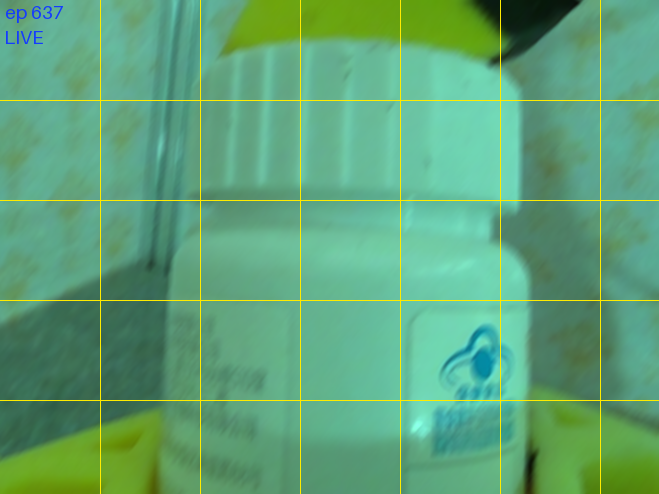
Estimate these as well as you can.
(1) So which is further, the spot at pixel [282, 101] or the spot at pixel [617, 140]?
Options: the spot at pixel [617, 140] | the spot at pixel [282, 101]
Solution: the spot at pixel [617, 140]
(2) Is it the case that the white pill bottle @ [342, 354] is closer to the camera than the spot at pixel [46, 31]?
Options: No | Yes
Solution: Yes
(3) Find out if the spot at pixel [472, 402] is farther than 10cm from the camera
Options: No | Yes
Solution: No
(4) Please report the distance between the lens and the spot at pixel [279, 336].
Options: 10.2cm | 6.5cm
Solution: 6.5cm
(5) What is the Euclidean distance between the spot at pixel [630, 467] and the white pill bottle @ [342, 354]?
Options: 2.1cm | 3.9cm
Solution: 3.9cm
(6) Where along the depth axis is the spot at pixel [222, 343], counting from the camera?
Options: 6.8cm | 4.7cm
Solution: 6.8cm
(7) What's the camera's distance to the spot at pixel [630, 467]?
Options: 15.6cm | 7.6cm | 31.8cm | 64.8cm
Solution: 7.6cm
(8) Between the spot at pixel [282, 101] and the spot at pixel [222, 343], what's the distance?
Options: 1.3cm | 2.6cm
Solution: 2.6cm
